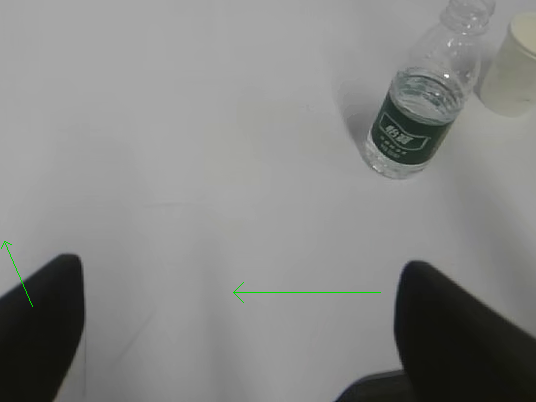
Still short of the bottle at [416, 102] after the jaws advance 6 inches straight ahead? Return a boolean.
true
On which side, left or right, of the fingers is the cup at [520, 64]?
right
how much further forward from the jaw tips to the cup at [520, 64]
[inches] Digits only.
14
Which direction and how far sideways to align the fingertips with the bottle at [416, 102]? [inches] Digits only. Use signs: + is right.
5
